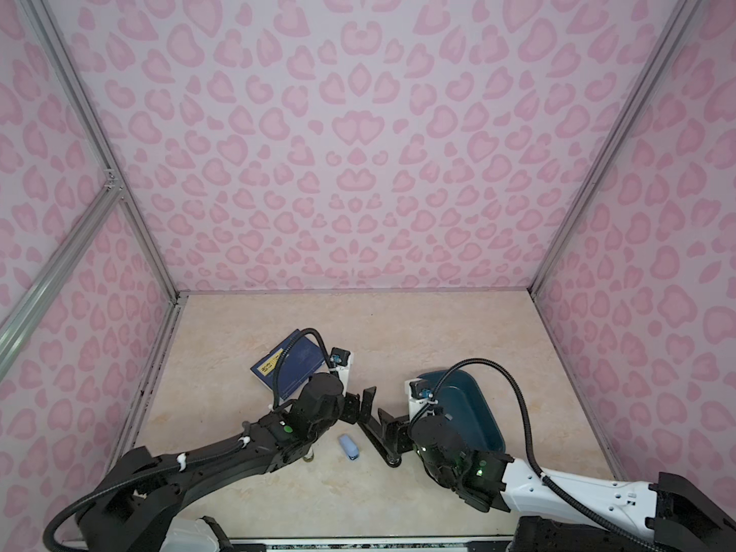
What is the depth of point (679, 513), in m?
0.477
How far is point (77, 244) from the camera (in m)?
0.781
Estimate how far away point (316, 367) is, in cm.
104.5
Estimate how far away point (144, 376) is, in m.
1.097
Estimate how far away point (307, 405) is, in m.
0.621
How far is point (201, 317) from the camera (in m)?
1.187
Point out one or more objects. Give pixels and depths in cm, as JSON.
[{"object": "aluminium diagonal frame bar", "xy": [35, 304], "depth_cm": 67.3}]
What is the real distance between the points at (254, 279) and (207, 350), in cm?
28.4
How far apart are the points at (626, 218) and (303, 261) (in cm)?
82.9
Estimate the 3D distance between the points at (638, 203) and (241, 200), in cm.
95.2
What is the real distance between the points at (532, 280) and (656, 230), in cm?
42.8
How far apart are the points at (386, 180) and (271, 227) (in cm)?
34.5
